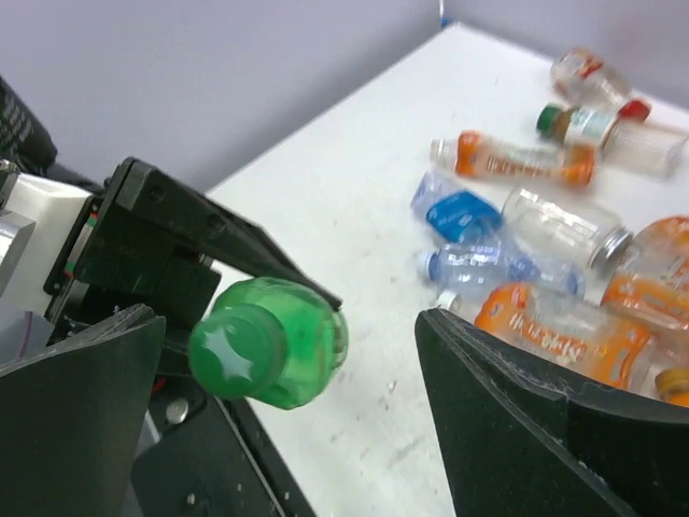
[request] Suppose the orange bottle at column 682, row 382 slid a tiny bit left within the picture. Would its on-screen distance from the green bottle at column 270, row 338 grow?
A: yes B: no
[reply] B
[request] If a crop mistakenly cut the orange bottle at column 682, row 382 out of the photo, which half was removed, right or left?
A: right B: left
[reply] A
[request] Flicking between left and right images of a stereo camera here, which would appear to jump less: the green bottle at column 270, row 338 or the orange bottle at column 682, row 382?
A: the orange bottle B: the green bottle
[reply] A
